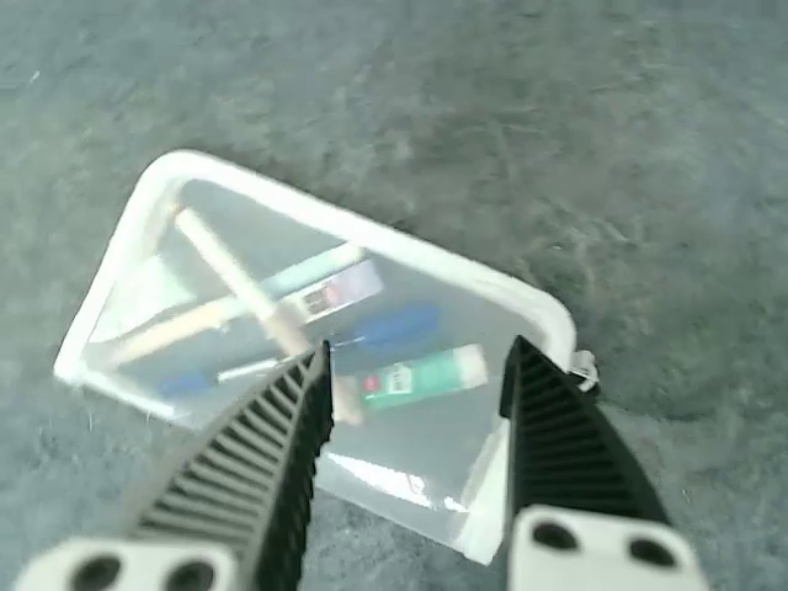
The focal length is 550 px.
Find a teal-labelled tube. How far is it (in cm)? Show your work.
Location: (438, 374)
Edges: (361, 394), (484, 362)
Size in pixels = sqrt((484 - 361)^2 + (394 - 362)^2) = 127 px
True size ≈ 6.2 cm
Depth = focal length * true size / size in pixels = 550 * 6.2 / 127 = 26.9 cm
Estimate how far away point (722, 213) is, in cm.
27.2
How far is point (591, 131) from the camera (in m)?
0.27
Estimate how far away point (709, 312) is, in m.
0.27
